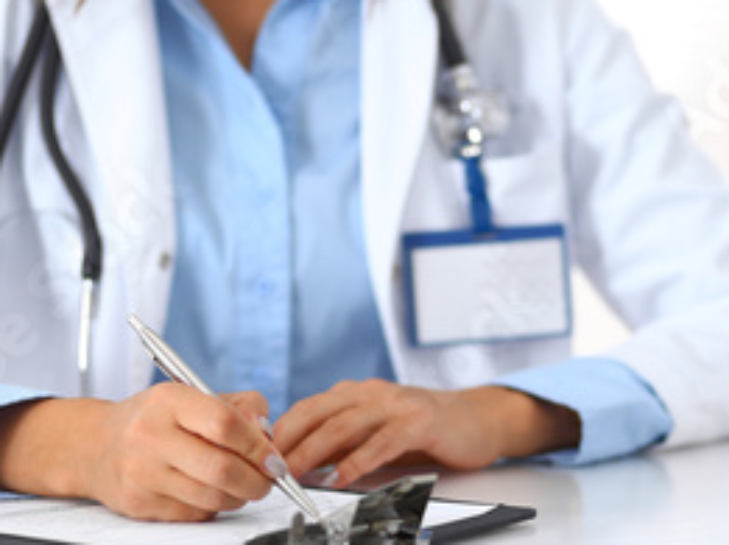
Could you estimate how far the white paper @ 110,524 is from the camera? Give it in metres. approx. 1.038 m
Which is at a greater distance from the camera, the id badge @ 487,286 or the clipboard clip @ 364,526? the id badge
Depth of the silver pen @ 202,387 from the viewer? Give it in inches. approx. 41.5 in
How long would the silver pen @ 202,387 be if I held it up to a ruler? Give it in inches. approx. 5.1 in
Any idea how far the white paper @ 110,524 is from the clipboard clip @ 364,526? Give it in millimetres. approx. 136 mm
